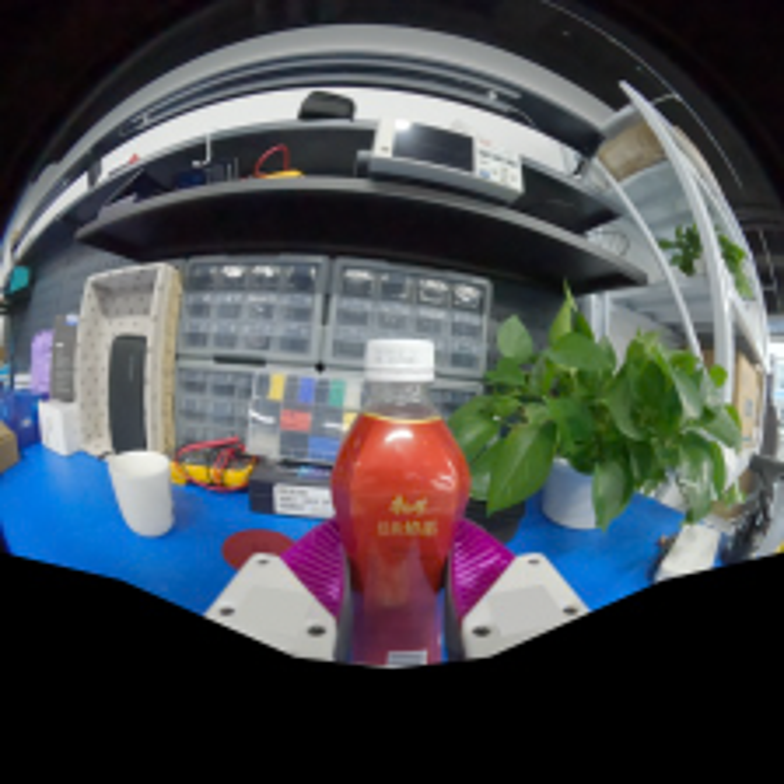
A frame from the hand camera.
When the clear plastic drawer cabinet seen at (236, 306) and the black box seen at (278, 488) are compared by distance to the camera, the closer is the black box.
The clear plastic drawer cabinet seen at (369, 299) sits 48.8 centimetres from the camera.
